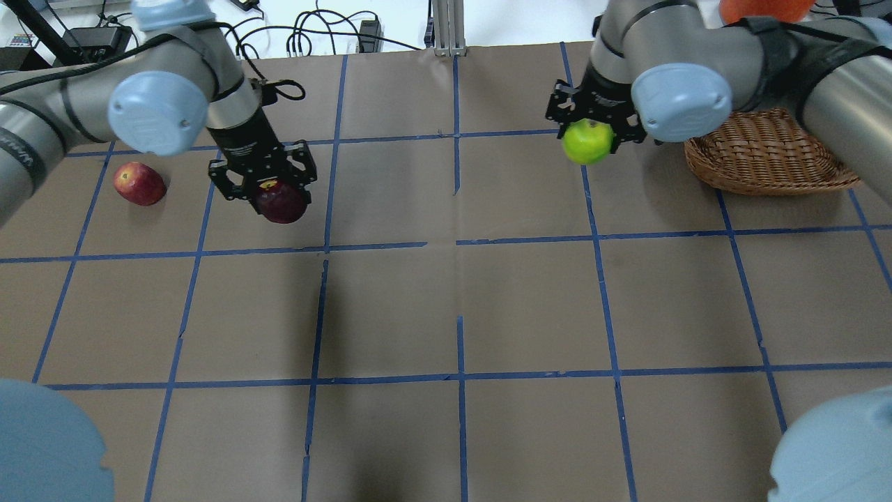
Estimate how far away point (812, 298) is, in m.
0.805
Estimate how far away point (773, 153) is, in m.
0.406
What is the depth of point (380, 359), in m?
0.802
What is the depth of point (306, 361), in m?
0.808
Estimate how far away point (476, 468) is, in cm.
72.4
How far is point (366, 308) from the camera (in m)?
0.841
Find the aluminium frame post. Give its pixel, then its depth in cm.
(449, 15), 97.4 cm
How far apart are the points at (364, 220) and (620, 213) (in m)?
0.474
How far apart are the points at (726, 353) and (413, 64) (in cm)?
82.5
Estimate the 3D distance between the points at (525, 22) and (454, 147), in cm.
46.5
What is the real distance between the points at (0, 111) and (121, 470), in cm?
56.5
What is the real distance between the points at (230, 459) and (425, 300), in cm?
39.0
